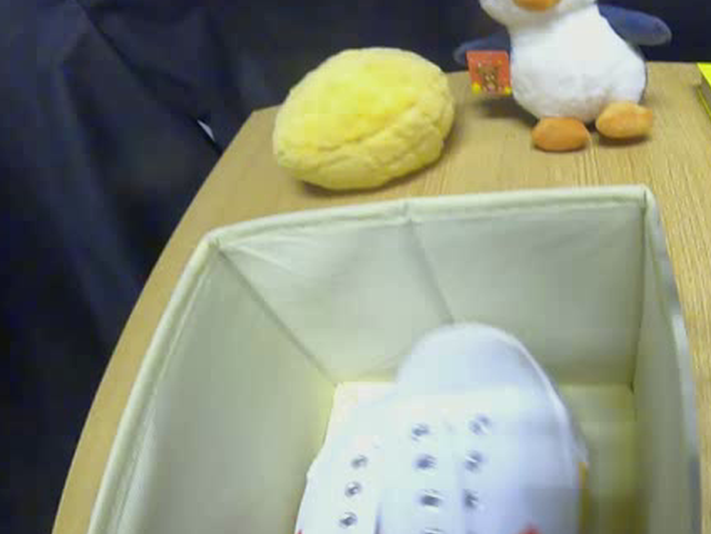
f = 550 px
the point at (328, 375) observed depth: 30.9 centimeters.
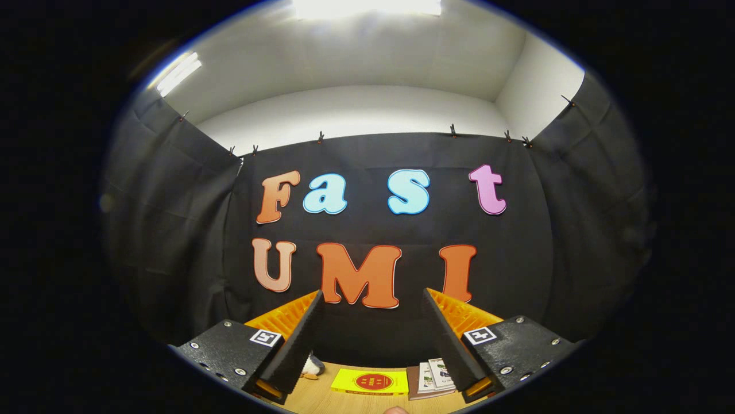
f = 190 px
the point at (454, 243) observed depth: 70.4 centimeters.
